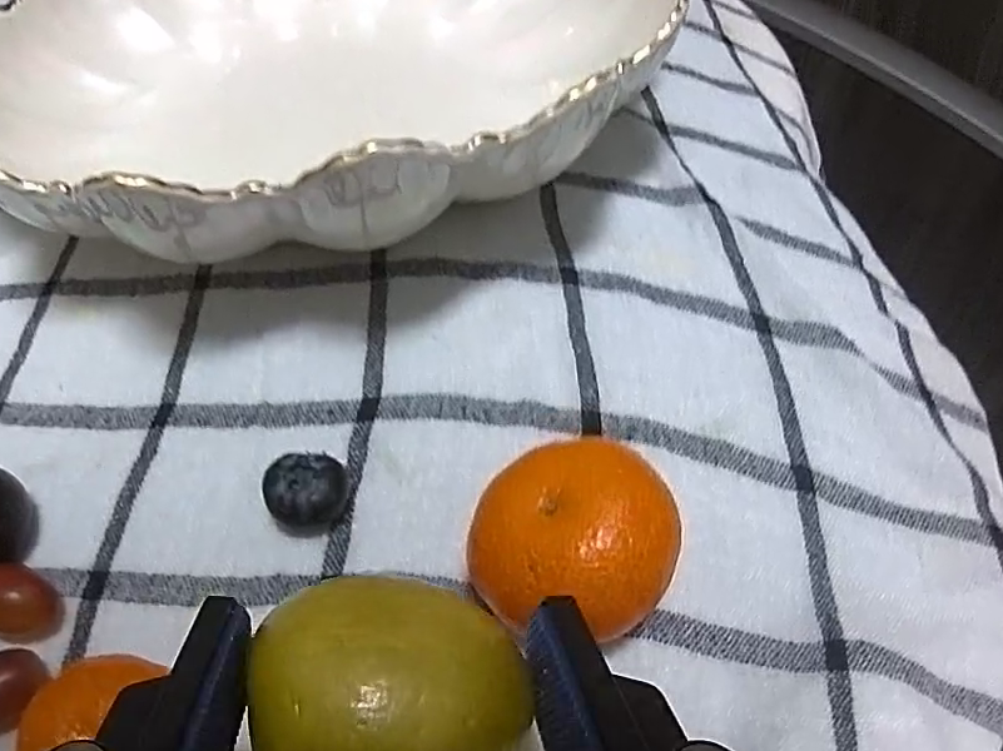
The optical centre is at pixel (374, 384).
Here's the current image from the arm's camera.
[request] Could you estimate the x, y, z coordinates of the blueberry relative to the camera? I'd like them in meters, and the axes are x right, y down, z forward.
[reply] -0.021, 0.021, 0.185
